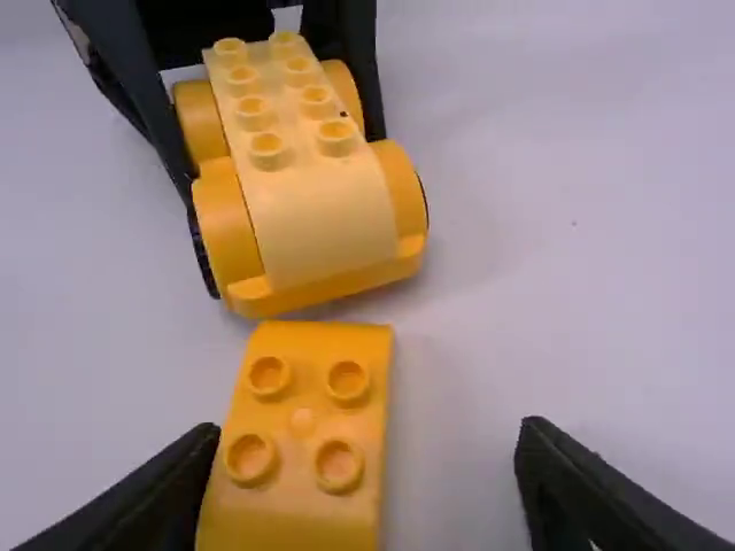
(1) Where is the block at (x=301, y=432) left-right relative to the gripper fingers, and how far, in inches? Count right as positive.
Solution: -0.5
